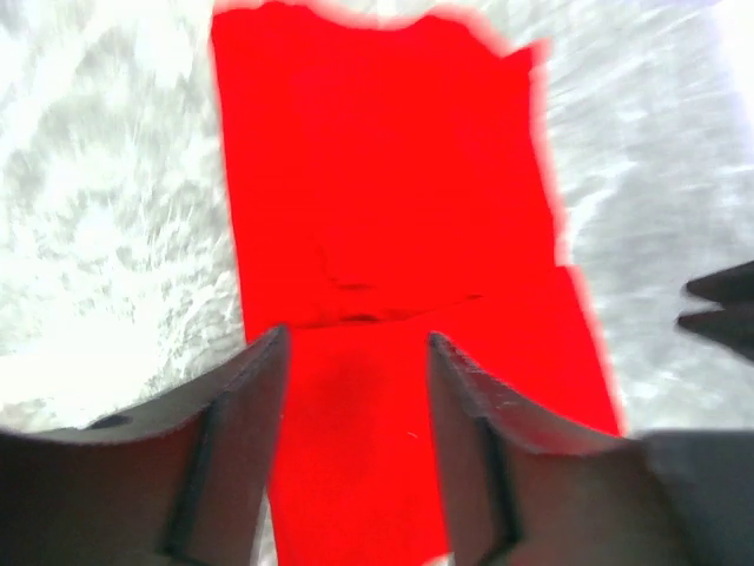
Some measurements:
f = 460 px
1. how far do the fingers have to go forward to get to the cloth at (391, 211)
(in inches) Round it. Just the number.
7
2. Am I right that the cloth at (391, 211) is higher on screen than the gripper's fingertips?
yes
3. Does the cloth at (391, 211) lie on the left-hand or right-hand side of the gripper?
right
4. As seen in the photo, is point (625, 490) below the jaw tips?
yes
